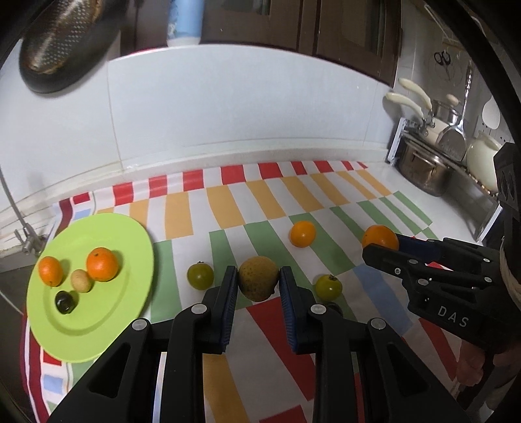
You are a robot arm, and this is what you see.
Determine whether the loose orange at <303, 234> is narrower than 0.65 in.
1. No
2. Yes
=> 1
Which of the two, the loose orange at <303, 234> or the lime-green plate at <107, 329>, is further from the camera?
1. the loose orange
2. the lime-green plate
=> 1
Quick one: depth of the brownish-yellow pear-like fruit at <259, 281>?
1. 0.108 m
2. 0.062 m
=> 1
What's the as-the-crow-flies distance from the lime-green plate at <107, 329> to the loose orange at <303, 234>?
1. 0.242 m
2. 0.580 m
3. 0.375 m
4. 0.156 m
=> 1
